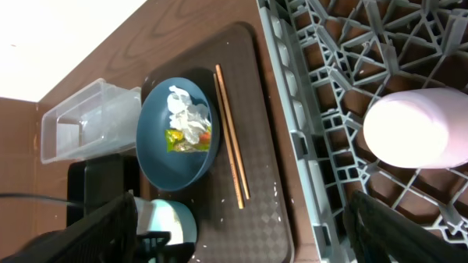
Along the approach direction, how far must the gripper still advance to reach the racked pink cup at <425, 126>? 0.084 meters ahead.
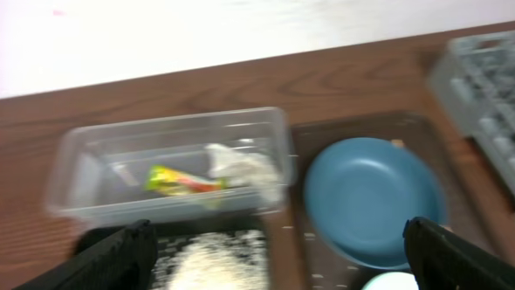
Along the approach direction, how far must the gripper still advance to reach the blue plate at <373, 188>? 0.314 meters ahead.
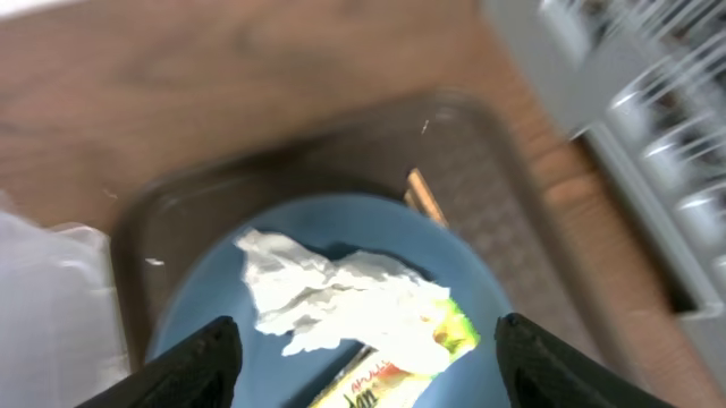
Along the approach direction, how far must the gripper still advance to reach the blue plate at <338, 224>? 0.137 meters ahead.
